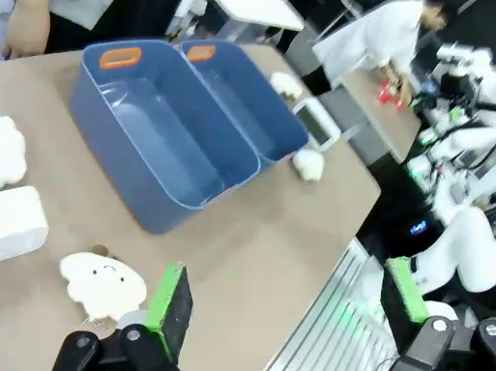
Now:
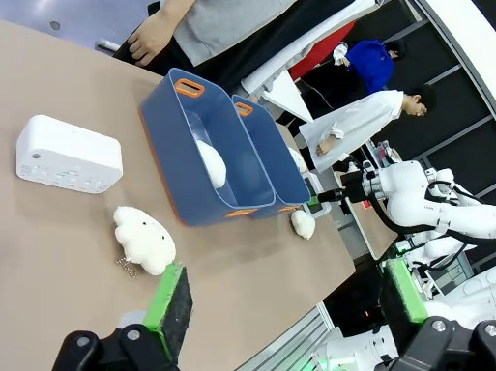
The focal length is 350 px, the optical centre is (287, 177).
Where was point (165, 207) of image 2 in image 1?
[127, 220]
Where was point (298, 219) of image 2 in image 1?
[302, 163]
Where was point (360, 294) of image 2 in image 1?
[391, 197]
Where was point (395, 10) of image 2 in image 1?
out of view
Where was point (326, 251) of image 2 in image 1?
[342, 184]
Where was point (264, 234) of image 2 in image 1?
[262, 197]
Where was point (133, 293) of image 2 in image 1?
hidden
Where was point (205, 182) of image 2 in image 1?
[156, 187]
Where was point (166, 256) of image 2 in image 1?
[134, 298]
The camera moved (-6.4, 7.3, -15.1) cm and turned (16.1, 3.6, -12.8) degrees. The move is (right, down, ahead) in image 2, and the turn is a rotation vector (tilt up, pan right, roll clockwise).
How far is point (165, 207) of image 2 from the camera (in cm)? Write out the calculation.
In image 1: (127, 220)
Lens distortion: too large to triangulate
Depth ≈ 54.0 cm
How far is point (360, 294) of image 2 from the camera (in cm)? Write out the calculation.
In image 1: (391, 197)
Lens distortion: too large to triangulate
Depth ≈ 223.5 cm
